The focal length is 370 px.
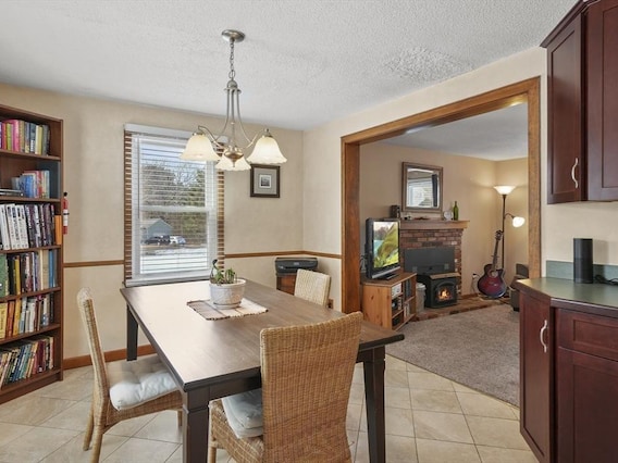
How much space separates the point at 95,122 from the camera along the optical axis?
3385 mm

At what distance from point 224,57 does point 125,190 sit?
173 cm

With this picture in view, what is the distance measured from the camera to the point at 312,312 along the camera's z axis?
6.86 feet

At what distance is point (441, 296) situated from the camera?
554 cm

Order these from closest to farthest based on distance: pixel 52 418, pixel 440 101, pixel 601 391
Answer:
pixel 601 391, pixel 52 418, pixel 440 101

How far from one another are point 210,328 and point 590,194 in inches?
78.3

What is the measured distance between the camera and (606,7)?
5.72ft

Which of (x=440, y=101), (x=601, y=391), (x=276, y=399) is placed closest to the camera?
(x=276, y=399)

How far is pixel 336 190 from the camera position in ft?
13.3

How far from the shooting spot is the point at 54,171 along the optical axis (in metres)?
3.08

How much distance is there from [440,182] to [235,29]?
454cm

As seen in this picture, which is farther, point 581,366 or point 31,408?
point 31,408

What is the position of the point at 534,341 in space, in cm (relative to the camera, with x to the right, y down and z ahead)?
(118, 58, 194)

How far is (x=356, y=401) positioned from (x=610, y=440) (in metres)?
1.55

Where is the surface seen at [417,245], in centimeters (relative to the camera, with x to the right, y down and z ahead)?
(165, 21, 568)

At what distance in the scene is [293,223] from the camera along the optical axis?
4.53 metres

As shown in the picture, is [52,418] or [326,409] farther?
[52,418]

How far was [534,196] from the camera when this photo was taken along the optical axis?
2370 mm

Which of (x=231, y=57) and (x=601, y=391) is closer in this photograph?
(x=601, y=391)

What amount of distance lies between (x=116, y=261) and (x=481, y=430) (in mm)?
3243

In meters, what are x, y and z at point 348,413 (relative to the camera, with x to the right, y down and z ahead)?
(0.27, 1.25, 2.57)

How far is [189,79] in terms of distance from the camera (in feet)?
9.53

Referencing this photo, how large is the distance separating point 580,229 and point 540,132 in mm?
645
